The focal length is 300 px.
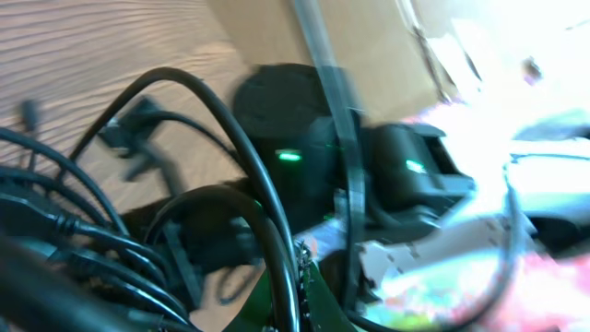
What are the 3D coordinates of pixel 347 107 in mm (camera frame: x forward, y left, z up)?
(140, -24, 28)

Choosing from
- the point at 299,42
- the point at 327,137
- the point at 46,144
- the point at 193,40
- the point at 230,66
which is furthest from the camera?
the point at 299,42

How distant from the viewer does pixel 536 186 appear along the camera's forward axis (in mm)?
251

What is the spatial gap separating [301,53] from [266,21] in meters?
0.124

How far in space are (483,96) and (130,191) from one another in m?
0.926

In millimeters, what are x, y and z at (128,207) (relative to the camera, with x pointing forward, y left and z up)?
(316, 178, -43)

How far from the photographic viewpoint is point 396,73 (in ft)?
2.727

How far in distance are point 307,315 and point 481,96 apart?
38.84 inches

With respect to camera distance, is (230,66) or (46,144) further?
(230,66)

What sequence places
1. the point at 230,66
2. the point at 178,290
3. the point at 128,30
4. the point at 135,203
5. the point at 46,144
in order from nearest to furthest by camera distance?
the point at 178,290
the point at 46,144
the point at 135,203
the point at 128,30
the point at 230,66

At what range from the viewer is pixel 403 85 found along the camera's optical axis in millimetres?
846

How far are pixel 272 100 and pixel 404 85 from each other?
799 millimetres

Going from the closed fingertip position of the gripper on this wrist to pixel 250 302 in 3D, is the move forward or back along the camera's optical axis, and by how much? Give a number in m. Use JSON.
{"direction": "back", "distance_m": 0.031}

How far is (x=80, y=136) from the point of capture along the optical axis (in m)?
0.301

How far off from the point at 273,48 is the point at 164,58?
396 millimetres

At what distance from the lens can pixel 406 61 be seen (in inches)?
32.09

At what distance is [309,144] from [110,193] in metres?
0.261

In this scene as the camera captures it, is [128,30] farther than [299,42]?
No

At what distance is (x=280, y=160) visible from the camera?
133 mm

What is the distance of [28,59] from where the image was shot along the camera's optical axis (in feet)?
0.937

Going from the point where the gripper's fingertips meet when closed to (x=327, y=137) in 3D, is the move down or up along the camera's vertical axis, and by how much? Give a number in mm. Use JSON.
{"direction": "up", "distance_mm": 47}

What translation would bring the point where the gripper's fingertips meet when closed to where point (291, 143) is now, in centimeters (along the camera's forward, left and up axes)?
(3.6, 0.1, 4.4)

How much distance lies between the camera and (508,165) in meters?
0.244

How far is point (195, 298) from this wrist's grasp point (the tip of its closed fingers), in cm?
9.2

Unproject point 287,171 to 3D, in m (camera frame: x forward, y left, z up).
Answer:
(0.135, 0.004, -0.002)

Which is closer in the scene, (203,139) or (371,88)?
(203,139)

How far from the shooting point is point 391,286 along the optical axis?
36.6 centimetres
